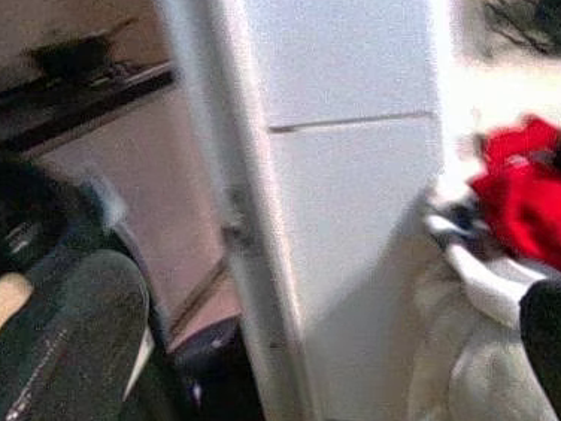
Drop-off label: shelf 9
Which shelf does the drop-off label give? Shelf 9
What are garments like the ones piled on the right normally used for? Wearing on the body
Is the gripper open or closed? The gripper looks open, with its dark fingers spread apart.
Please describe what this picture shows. A blurry, tilted indoor view shows a tall white panel in the middle, a dark-edged surface with a dark object on it at the upper left, red and white fabric on the right, and dark gripper parts at the edges.
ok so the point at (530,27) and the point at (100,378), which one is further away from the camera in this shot the point at (530,27)
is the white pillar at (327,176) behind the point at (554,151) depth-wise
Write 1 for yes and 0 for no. 1
